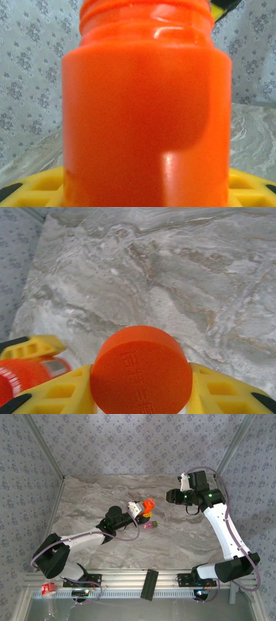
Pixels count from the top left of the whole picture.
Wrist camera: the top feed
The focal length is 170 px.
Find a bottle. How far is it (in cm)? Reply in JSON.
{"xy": [144, 99], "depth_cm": 4.3}
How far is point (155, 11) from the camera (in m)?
0.046
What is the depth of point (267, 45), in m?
0.494
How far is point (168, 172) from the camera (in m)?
0.044
